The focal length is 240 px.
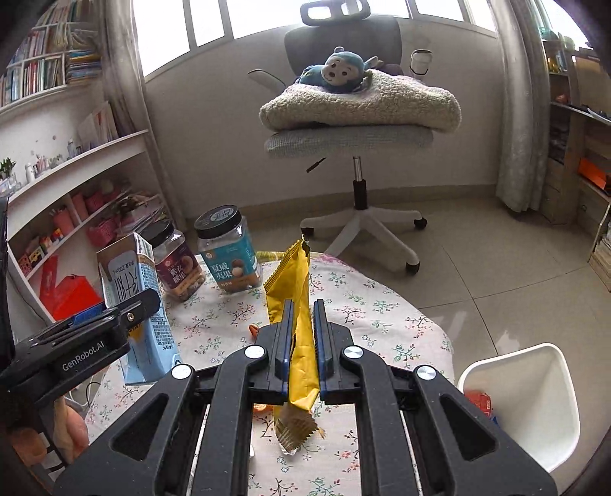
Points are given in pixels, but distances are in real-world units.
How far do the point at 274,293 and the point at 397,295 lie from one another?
0.352 m

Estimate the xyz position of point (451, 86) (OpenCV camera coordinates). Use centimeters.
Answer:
(77.4, -86.2, 83.8)

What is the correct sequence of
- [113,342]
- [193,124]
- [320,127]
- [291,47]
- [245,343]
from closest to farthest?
1. [113,342]
2. [245,343]
3. [320,127]
4. [291,47]
5. [193,124]

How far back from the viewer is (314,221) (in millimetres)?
1049

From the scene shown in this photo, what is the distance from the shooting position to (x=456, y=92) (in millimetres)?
849

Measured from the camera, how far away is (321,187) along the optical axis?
50.14 inches

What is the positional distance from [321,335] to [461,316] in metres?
0.707

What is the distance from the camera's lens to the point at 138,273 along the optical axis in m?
0.148

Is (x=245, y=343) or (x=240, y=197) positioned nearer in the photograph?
(x=245, y=343)

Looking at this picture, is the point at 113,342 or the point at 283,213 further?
the point at 283,213

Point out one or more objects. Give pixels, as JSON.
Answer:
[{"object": "white bin", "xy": [535, 401]}, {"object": "flat yellow snack bag", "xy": [299, 306]}]

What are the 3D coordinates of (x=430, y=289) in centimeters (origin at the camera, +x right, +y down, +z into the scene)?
(41.7, 13.4, 70.4)

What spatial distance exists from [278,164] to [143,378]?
1218 mm

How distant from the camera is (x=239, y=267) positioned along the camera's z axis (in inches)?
17.21

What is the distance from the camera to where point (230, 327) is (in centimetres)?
39.2

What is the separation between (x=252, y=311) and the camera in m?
0.418

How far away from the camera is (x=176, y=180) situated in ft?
4.097

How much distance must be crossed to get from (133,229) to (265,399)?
4.238 ft
